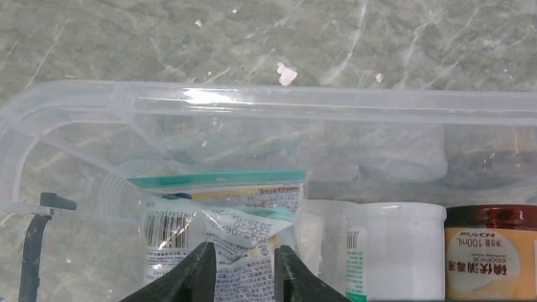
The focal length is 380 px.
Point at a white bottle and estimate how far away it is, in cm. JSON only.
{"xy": [393, 239], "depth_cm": 16.4}
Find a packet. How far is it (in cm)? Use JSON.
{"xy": [245, 212], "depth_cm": 16.7}
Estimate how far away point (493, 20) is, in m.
0.216
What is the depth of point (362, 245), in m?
0.169
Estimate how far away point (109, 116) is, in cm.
10.1
